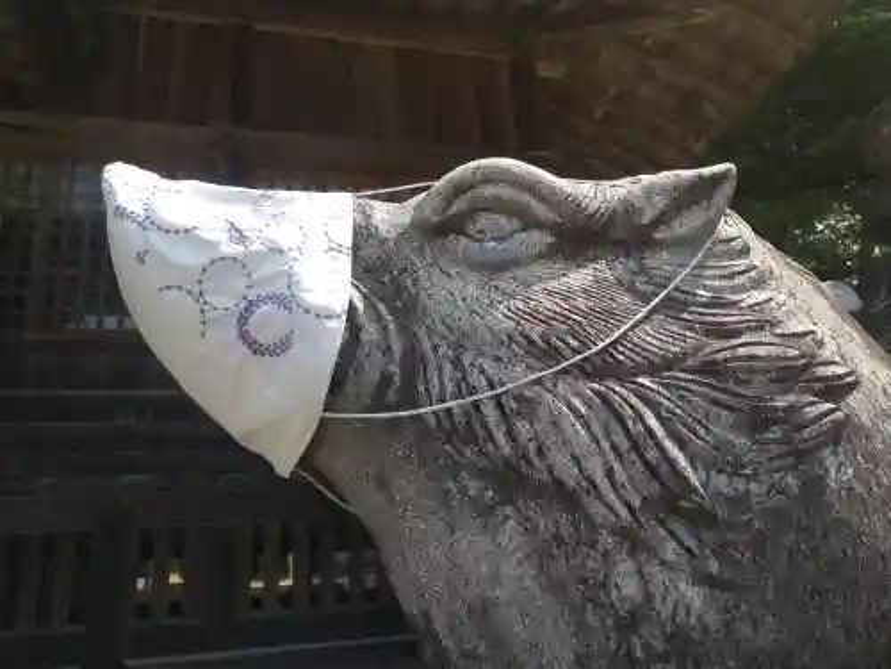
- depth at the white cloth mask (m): 1.22
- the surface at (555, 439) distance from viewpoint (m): 1.21
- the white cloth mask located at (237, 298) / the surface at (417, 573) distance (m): 0.25
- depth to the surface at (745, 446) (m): 1.21
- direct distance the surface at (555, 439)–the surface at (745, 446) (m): 0.14
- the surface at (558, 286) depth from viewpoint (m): 1.25
